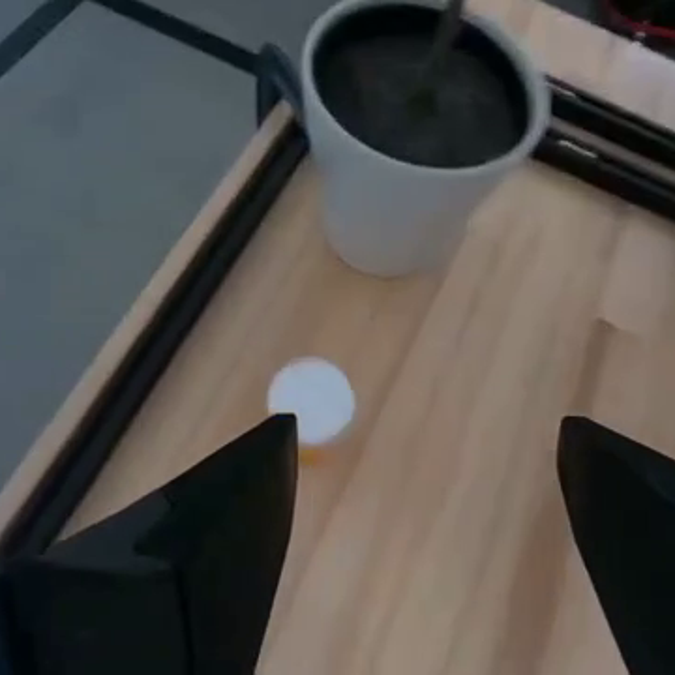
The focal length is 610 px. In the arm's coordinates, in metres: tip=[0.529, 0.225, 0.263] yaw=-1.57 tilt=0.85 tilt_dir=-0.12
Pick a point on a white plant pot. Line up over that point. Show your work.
White plant pot: at (419, 113)
Going straight down, the gripper lands at: (341, 596)
Gap right in the image: about 0.025 m
Gap up in the image: about 0.233 m
Image right, in the arm's axes = (cos(yaw), sin(yaw)) = (cos(-1.57), sin(-1.57)) = (0.001, -1.000)
Image up, in the arm's axes = (-sin(yaw), cos(yaw)) = (1.000, 0.001)
Move = gap right * image right + gap up * image up = 0.025 * (0.001, -1.000) + 0.233 * (1.000, 0.001) = (0.233, -0.025) m
New position = tip + move = (0.529, 0.225) + (0.233, -0.025) = (0.762, 0.200) m
Length of the move = sqrt(0.233^2 + (-0.025)^2) = 0.234 m
Lined up already (within 0.02 m)? 0.234 >= 0.02, so no
